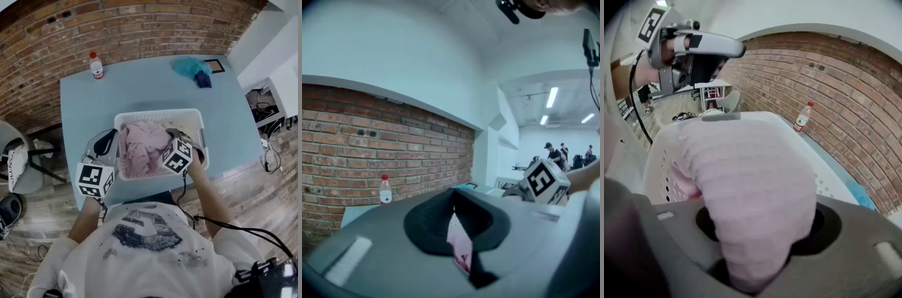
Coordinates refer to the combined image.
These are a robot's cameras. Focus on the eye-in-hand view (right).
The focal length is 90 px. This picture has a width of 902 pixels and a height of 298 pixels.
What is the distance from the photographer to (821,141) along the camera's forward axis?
0.488 meters

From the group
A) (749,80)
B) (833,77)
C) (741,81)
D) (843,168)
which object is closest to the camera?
(833,77)

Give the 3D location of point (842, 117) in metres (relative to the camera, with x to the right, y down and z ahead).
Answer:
(0.500, -0.178, 0.331)

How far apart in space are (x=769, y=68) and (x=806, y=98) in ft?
1.549

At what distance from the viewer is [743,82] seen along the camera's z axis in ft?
3.413

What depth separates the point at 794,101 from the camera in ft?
1.865

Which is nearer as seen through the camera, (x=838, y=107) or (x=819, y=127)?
(x=838, y=107)

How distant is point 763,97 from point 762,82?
15.2 centimetres

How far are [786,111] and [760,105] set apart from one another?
370 millimetres

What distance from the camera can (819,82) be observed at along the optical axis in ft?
1.188

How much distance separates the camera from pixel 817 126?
487mm

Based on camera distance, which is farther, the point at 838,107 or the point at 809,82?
the point at 809,82

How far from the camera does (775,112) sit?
773mm

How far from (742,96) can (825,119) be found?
1150 mm

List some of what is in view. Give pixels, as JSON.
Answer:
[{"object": "pink garment", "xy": [752, 186]}]

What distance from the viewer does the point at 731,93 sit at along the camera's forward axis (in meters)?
1.035

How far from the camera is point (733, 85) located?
1332mm

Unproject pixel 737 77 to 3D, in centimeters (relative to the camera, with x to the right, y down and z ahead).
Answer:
(-25.7, -107.1, 111.6)
